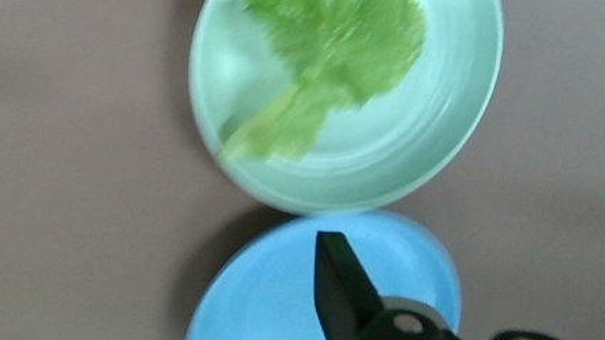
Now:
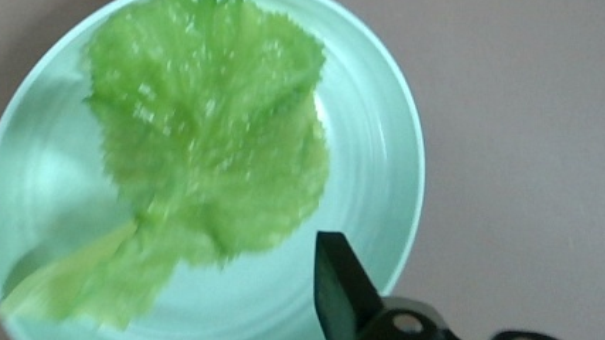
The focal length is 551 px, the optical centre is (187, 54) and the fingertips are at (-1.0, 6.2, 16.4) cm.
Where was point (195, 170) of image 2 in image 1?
[328, 43]
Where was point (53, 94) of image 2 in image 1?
[222, 11]
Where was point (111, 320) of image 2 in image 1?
[292, 155]
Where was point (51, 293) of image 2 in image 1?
[252, 141]
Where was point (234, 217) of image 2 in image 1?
[362, 70]
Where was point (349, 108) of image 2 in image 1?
out of view
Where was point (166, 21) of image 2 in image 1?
out of view
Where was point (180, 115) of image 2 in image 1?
[308, 7]
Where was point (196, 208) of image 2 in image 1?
[334, 69]
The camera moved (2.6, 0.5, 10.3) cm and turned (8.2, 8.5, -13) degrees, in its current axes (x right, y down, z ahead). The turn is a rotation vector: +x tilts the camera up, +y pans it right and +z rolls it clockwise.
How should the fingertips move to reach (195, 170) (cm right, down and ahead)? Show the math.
Same point in image 1: (328, 43)
Lens distortion: small
Without the rotation = (328, 43) rotated by (-8.2, -8.5, 13) degrees = (235, 143)
Parallax in x = 235 - 195 = 40 px
Pixels from centre = 235 - 187 = 48 px
Depth = (focal length * move right - pixels from centre * move ahead) / parallax = (551 * 2.6 - 48 * 10.3) / 40 = (1432.6 - 494.4) / 40 = 938.2 / 40 = 23.5 cm
Right of the camera = (x - centre x) * depth / focal length = (195 - 187) * 23.5 / 551 = 0.3 cm
Down from the camera = (y - centre y) * depth / focal length = (170 - 54) * 23.5 / 551 = 4.9 cm
From the fingertips = (right, down, depth) - fingertips = (0.3, 4.9, 23.5) - (-1.0, 6.2, 16.4) = (1.3, -1.3, 7.1) cm
Between the fingers? no
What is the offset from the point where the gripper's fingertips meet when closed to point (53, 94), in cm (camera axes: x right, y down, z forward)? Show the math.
Same point in image 1: (222, 11)
Lens distortion: small
Without the rotation = (222, 11) rotated by (-8.2, -8.5, 13) degrees = (141, 89)
Parallax in x = 141 - 53 = 88 px
Pixels from centre = 141 - 187 = -46 px
Depth = (focal length * move right - pixels from centre * move ahead) / parallax = (551 * 2.6 - (-46) * 10.3) / 88 = (1432.6 - (-473.8)) / 88 = 1906.4 / 88 = 21.7 cm
Right of the camera = (x - centre x) * depth / focal length = (53 - 187) * 21.7 / 551 = -5.3 cm
Down from the camera = (y - centre y) * depth / focal length = (94 - 54) * 21.7 / 551 = 1.6 cm
From the fingertips = (right, down, depth) - fingertips = (-5.3, 1.6, 21.7) - (-1.0, 6.2, 16.4) = (-4.3, -4.6, 5.3) cm
Between the fingers? no
